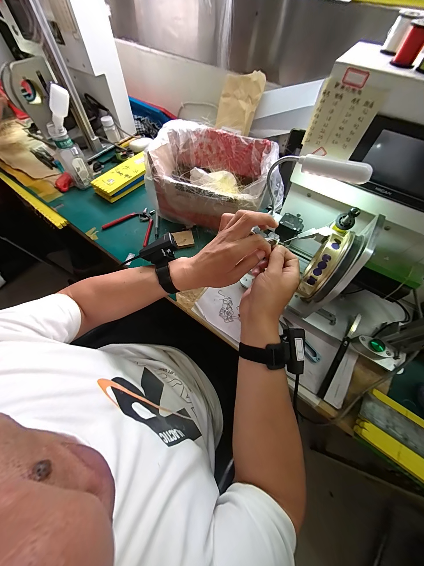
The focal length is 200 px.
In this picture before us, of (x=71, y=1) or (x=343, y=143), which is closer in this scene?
(x=343, y=143)

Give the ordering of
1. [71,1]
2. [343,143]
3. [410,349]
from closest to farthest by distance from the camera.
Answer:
1. [343,143]
2. [410,349]
3. [71,1]

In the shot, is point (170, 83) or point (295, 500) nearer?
point (295, 500)

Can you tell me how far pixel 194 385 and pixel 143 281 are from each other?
26.7 centimetres

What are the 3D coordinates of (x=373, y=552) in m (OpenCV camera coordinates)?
(0.566, 0.945, 0.706)

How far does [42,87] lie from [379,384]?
1.159m

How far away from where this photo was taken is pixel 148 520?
0.552 feet

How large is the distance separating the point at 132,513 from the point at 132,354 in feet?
0.995

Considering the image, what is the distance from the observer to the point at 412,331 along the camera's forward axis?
1.134 ft

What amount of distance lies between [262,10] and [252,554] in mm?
1073

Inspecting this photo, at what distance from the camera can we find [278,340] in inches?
11.66

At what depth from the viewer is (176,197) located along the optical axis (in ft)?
1.607

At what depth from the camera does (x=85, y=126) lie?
626 mm

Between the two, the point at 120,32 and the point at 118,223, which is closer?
the point at 118,223

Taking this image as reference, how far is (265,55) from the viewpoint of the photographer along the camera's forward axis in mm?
657

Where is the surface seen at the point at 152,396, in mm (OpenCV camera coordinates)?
(-104, 197, 351)

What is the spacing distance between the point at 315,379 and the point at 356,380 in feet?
0.254

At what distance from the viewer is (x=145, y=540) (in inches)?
6.16

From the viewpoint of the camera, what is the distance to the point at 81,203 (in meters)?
0.581

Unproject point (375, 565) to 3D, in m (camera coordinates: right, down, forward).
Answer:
(0.548, 0.946, 0.674)

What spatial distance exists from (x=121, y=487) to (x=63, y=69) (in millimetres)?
837

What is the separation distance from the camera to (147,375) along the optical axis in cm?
38.4

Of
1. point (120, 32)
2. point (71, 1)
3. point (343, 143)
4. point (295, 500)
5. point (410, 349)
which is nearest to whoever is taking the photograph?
point (295, 500)
